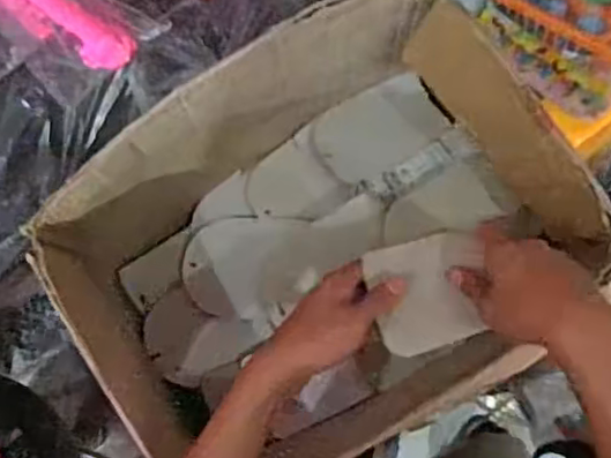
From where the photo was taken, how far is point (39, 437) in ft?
2.959

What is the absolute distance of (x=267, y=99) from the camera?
0.780 meters

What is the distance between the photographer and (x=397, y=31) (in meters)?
0.762

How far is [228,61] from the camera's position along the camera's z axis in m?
0.666

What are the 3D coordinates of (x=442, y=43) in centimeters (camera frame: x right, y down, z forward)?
(12.8, -17.3, 68.6)

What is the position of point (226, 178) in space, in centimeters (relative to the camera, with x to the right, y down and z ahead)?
(-9.9, -6.4, 91.6)

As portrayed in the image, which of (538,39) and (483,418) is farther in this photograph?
(483,418)

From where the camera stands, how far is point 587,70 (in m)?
0.986

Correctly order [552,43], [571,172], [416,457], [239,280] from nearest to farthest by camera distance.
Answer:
[571,172], [239,280], [552,43], [416,457]

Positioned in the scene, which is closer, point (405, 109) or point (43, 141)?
point (405, 109)

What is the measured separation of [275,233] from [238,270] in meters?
0.065

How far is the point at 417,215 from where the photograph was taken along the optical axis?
0.817 m

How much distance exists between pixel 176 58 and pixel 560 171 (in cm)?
52.3

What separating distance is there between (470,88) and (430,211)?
0.166 meters

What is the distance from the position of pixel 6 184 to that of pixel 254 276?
48.7cm

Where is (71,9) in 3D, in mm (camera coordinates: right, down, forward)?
(-222, -208, 683)

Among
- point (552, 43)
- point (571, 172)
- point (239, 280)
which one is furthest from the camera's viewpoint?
point (552, 43)

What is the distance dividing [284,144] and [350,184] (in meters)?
0.108

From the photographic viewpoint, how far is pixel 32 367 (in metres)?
1.560

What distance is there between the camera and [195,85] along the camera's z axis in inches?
26.19

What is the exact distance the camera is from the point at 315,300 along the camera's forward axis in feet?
1.996

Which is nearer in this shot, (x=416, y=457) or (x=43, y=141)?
(x=43, y=141)

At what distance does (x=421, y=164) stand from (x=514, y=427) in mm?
815
